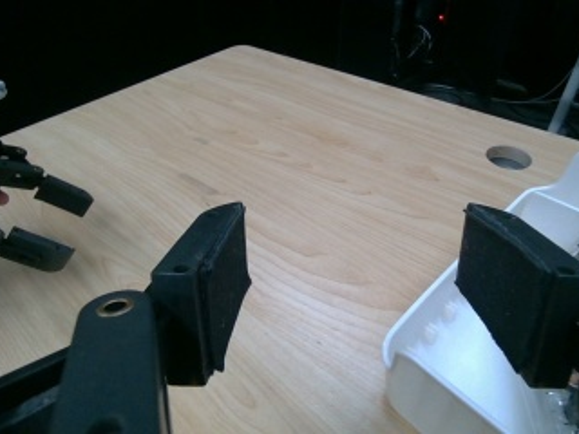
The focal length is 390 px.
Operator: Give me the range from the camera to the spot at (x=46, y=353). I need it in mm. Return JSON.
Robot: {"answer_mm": 297}
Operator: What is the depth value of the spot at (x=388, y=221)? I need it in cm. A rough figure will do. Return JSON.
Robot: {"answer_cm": 37}
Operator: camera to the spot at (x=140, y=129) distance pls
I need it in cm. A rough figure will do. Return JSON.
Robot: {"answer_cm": 54}
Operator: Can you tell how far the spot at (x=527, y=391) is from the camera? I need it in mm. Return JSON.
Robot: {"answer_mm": 240}
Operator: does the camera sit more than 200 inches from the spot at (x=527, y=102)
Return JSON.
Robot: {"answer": false}
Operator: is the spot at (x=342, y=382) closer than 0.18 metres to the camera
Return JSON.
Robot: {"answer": false}
